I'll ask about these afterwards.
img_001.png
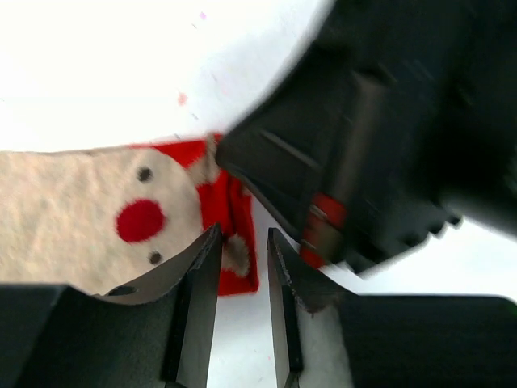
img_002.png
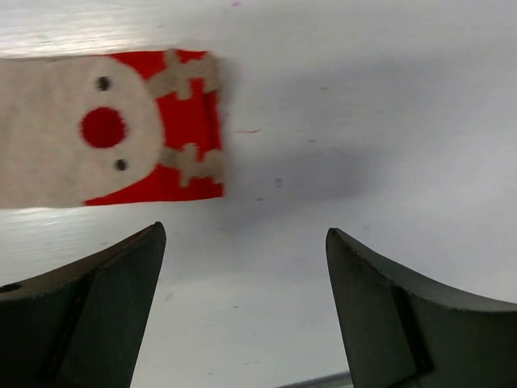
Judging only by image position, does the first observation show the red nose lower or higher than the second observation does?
Lower.
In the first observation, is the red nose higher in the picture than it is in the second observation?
No.
